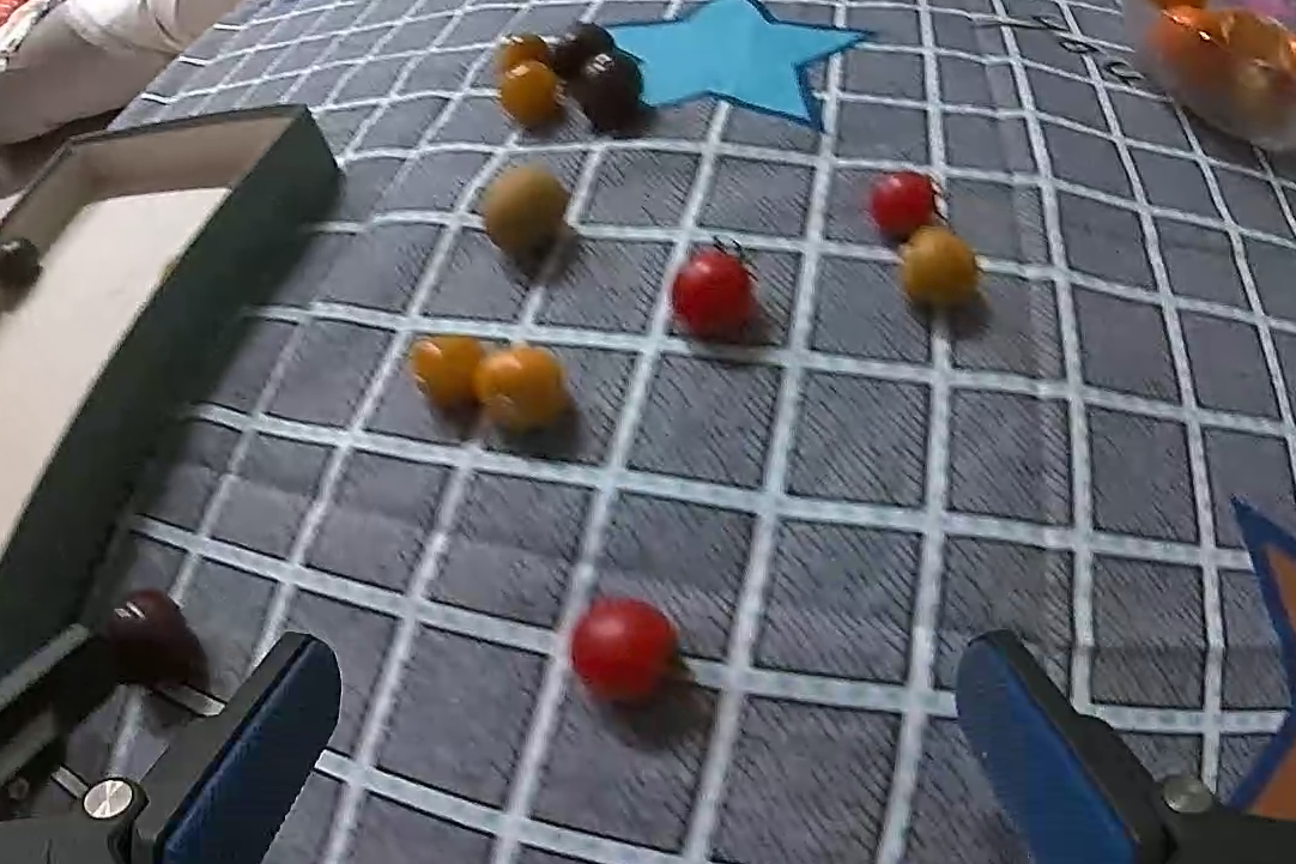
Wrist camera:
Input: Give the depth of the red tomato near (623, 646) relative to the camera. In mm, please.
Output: Roughly 142 millimetres
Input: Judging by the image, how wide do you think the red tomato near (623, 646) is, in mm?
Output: Roughly 21 millimetres
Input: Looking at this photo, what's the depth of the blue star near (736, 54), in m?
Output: Roughly 0.275 metres
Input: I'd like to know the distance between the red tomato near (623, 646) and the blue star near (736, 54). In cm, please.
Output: Roughly 24.3 centimetres
